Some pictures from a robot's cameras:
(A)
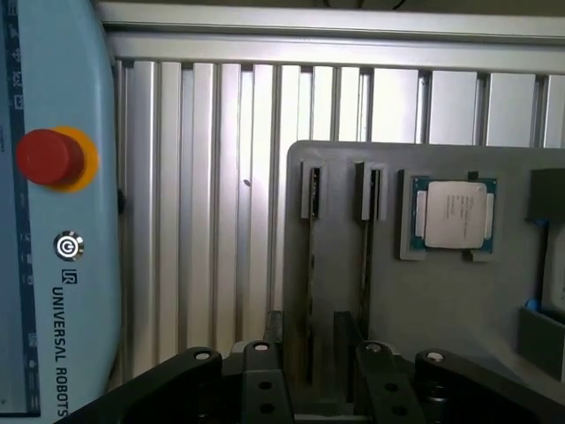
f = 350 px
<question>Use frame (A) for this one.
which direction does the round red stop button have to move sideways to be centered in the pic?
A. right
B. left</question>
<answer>A. right</answer>
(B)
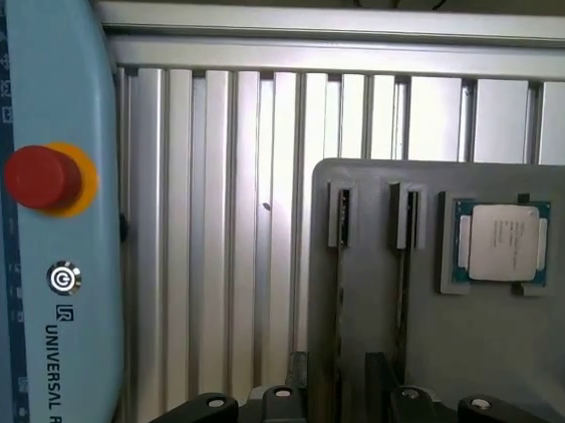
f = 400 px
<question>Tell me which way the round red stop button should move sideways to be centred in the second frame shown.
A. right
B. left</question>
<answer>A. right</answer>
